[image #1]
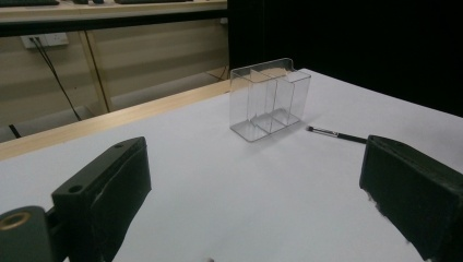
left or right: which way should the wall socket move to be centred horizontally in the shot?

right

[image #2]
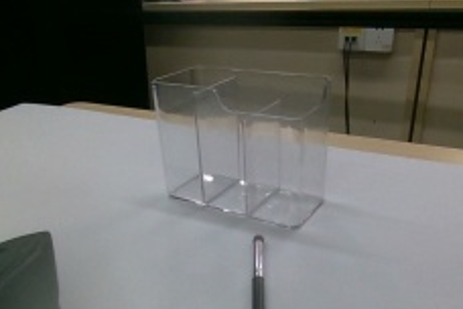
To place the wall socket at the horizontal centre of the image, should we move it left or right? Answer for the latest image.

left

